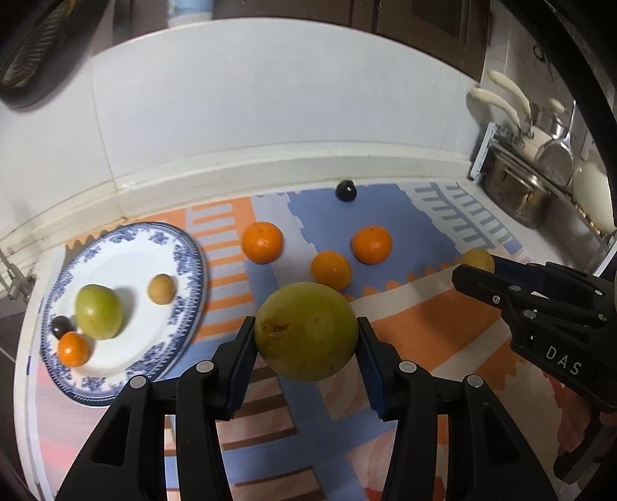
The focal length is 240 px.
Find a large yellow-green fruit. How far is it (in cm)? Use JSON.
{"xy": [307, 332], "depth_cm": 8.8}
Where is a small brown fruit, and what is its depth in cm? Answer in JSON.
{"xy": [162, 289], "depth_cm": 17.2}
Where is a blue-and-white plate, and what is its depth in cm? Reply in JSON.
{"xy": [185, 262], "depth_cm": 20.6}
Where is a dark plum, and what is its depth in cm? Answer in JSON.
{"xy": [346, 191], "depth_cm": 30.1}
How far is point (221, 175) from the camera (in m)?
0.29
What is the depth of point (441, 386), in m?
0.07
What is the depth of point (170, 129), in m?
0.23
